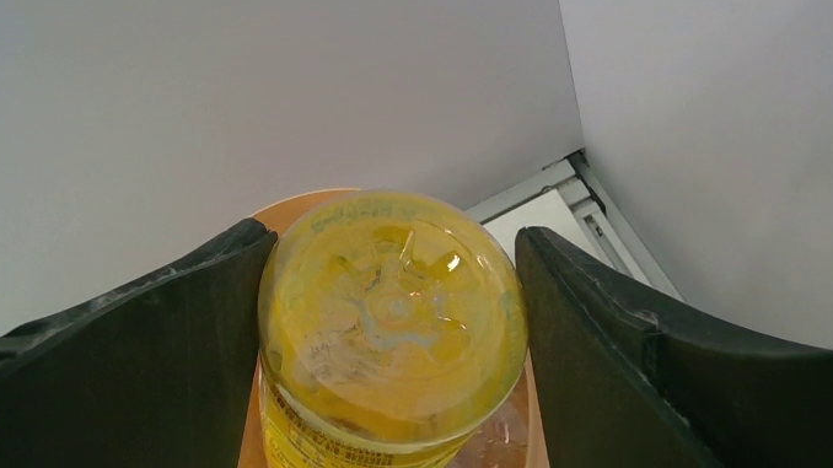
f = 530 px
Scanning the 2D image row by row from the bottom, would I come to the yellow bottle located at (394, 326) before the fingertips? Yes.
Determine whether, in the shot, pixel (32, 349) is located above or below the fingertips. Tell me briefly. In the shot, pixel (32, 349) is below the fingertips.
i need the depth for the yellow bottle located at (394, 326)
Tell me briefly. The yellow bottle located at (394, 326) has a depth from the camera of 11.1 centimeters.
